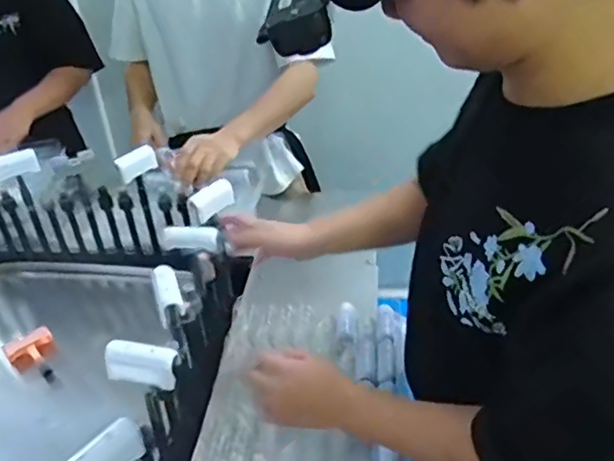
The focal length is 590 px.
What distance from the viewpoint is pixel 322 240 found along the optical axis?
778 millimetres

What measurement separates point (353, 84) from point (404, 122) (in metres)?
0.170

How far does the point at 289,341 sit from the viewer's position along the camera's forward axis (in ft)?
3.187

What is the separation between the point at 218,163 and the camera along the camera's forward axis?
1018mm

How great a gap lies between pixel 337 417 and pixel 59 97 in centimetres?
108.8

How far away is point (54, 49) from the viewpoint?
5.005ft

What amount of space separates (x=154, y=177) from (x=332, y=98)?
690 millimetres

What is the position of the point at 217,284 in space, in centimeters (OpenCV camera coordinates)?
(-15.1, 9.1, 98.7)

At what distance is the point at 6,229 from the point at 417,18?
1.033 m

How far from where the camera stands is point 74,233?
1174mm

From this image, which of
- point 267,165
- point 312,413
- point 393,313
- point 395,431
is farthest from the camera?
point 267,165

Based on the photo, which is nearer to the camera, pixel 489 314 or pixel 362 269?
pixel 489 314

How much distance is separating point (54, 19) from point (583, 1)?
4.671 feet

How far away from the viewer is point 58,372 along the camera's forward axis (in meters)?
1.000

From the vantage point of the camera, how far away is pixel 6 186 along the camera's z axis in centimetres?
112.3

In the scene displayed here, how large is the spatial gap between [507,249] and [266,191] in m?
0.970

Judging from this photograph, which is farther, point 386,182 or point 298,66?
point 386,182

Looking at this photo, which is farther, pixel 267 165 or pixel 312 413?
pixel 267 165

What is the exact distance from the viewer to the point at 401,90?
145.5cm

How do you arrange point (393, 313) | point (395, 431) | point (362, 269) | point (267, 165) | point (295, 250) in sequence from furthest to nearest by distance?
point (267, 165) > point (362, 269) > point (393, 313) > point (295, 250) > point (395, 431)

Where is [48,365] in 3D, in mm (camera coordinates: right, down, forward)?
(-433, 227, 983)

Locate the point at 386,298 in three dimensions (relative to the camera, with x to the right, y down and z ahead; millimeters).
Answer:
(140, 119, 1028)

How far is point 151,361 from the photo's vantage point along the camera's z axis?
0.626 metres
